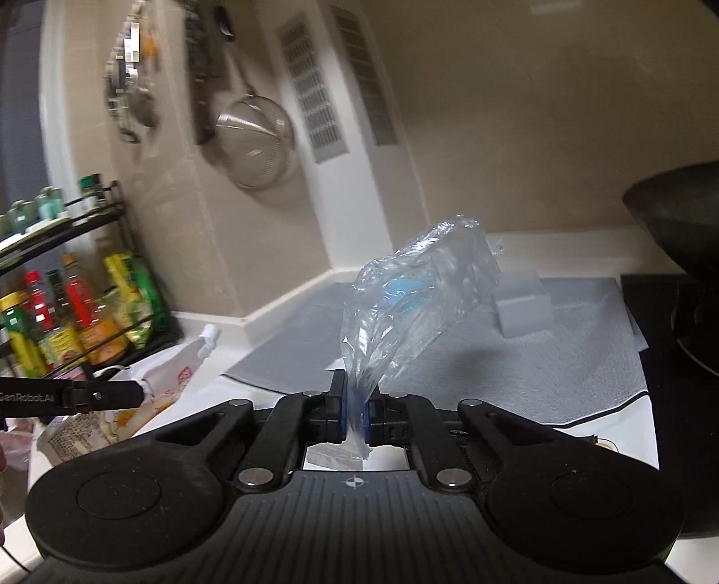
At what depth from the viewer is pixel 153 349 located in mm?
645

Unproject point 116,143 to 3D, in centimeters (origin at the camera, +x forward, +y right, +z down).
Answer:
(60.8, -60.2, -40.3)

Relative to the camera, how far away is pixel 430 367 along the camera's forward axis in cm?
34.0

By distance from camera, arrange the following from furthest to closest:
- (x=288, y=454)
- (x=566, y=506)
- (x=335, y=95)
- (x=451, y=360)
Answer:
(x=335, y=95) → (x=451, y=360) → (x=288, y=454) → (x=566, y=506)

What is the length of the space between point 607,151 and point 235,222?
62.1 centimetres

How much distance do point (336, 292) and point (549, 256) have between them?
1.265 feet

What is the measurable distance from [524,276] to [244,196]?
1.433 feet

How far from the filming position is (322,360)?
0.41m

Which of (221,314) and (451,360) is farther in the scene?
(221,314)

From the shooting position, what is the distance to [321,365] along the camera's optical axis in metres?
0.40

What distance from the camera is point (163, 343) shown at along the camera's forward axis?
2.169 feet

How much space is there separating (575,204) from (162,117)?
28.09 inches

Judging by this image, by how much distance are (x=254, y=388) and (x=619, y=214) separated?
0.62 meters

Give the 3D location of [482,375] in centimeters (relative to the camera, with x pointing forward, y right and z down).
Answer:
(30.0, 11.8, 6.7)

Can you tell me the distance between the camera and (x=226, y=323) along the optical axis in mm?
535

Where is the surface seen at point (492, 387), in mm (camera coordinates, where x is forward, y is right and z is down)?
(280, 121, 74)

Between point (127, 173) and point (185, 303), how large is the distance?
0.36 metres

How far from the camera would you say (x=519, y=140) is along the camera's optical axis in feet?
1.58

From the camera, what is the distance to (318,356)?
42.6 centimetres

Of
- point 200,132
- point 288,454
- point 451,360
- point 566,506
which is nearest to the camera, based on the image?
point 566,506

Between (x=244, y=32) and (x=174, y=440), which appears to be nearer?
(x=174, y=440)

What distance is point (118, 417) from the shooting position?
16.9 centimetres

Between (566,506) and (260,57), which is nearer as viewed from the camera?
(566,506)
